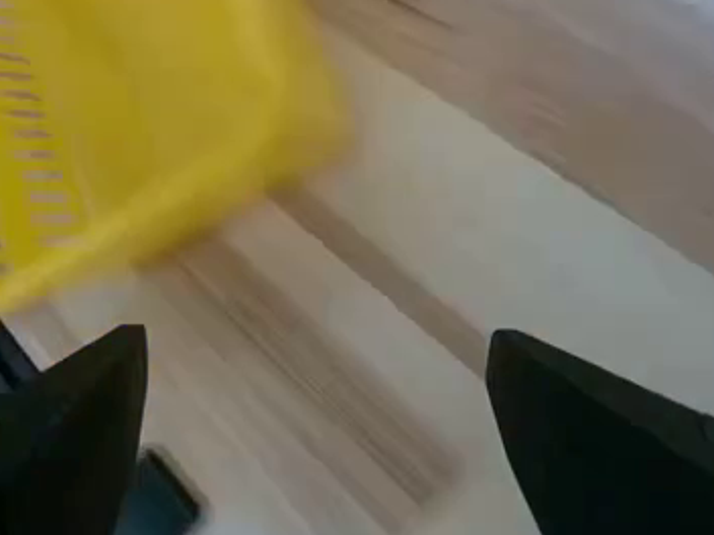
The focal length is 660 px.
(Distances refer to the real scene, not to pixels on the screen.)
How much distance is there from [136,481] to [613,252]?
0.138 meters

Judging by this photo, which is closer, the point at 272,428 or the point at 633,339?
the point at 633,339

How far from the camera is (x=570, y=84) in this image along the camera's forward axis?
143 mm

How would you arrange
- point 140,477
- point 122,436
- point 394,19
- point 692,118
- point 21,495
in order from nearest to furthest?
point 21,495 → point 122,436 → point 692,118 → point 394,19 → point 140,477

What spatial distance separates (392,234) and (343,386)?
0.039 meters

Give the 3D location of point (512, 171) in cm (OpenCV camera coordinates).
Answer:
(3.3, -2.1, 14.8)

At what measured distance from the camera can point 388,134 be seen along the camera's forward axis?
15.8 cm

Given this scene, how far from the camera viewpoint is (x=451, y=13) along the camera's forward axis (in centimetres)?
15.2

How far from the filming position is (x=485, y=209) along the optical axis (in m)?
0.150

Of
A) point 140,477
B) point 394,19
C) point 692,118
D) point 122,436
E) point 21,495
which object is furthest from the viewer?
point 140,477

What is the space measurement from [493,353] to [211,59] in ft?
0.381

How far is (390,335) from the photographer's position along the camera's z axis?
0.160 m

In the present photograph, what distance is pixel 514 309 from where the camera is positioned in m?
0.149

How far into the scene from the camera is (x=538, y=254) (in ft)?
0.479

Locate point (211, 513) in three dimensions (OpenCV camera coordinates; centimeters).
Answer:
(-4.1, 6.9, 18.2)

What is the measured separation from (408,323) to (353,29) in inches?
2.86

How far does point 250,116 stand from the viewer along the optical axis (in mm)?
173

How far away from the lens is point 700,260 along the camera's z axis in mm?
135

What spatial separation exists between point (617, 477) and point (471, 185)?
8.3 centimetres

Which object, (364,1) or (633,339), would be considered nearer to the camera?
(633,339)

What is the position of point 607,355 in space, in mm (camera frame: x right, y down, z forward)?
(49, 17, 141)

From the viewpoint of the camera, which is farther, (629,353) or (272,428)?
(272,428)

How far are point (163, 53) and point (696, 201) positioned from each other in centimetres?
13.9
